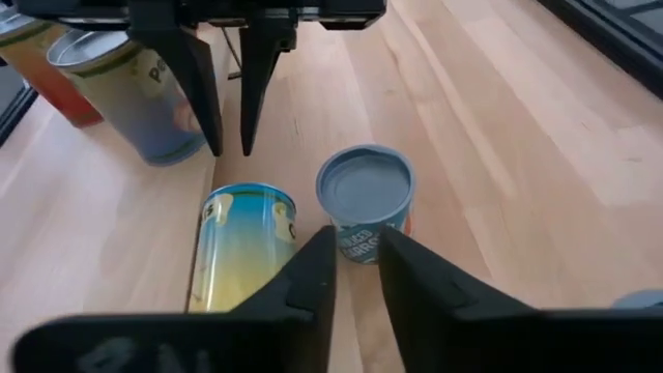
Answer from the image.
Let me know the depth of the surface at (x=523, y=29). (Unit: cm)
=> I'd estimate 38.5 centimetres.
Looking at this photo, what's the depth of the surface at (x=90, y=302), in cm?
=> I'd estimate 21.3 centimetres.
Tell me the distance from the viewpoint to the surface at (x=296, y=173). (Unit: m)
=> Maybe 0.312 metres.
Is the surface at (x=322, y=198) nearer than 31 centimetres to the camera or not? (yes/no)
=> Yes.
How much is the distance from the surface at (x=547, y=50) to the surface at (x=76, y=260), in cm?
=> My estimate is 47.3 centimetres.
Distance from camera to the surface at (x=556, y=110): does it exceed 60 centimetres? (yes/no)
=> No.
